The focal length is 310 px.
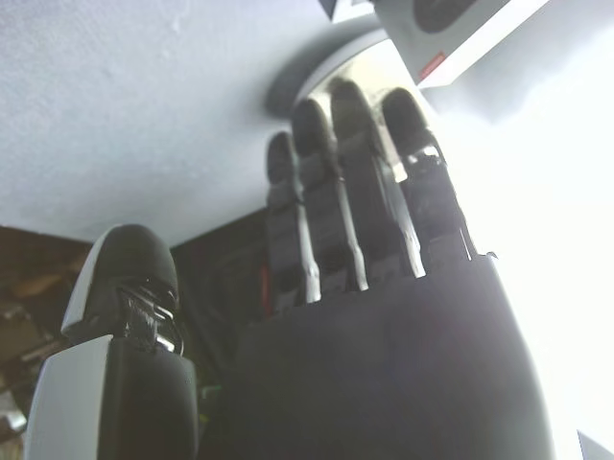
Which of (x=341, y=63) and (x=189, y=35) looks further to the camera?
(x=341, y=63)

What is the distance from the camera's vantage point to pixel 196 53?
0.765 ft

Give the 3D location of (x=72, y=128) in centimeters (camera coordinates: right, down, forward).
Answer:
(-20.4, -9.2, 24.8)

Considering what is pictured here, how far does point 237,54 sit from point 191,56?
39mm

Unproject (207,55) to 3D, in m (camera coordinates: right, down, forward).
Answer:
(-0.092, -0.145, 0.241)

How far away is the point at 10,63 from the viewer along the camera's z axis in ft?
0.56

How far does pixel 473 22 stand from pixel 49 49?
0.782 ft

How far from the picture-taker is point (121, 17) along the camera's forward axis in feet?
0.59

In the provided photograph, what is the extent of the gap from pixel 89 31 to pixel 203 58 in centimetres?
8.1

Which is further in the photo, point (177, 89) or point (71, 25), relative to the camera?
point (177, 89)

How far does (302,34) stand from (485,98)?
16.14 inches

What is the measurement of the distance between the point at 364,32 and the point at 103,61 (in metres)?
0.23

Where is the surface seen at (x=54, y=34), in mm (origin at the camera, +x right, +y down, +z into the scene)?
(-150, -116, 167)

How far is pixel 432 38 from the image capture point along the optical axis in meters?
0.19

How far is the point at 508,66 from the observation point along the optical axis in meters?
0.49

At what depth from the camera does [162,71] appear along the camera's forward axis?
0.23 metres

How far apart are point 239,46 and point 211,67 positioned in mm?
29

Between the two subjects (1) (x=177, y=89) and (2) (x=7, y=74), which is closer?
(2) (x=7, y=74)

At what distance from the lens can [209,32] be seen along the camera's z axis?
0.22 meters

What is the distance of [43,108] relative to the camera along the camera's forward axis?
214mm

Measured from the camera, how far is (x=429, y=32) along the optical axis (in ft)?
0.62
